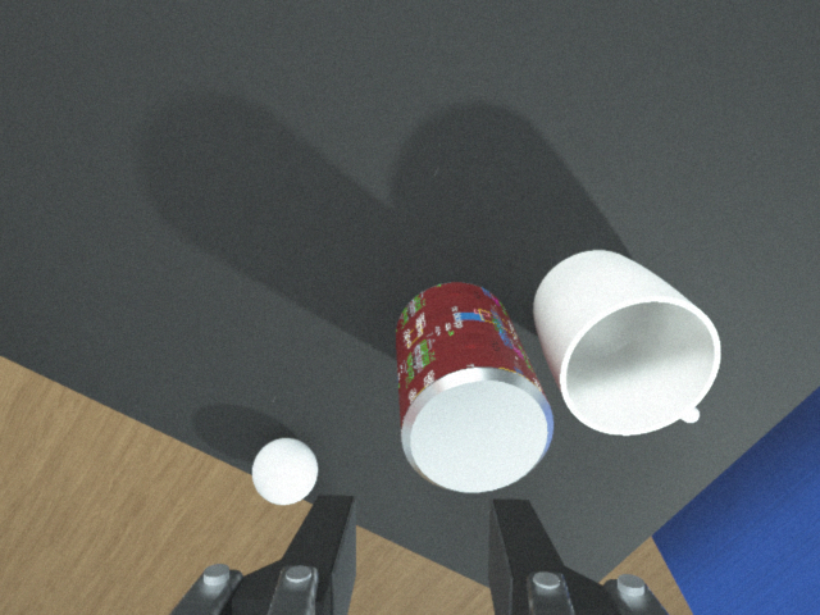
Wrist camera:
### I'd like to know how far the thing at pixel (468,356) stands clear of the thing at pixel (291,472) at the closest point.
0.086 metres

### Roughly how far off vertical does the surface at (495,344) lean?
0°

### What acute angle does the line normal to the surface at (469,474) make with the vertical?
0°

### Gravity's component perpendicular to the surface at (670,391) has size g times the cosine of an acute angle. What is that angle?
89°

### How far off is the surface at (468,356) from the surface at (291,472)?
0.163 metres

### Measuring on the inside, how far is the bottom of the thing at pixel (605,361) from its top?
0.072 metres

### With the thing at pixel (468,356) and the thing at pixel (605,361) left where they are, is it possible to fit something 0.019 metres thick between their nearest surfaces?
no

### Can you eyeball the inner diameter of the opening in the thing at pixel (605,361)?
0.078 metres

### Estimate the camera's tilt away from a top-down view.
25°

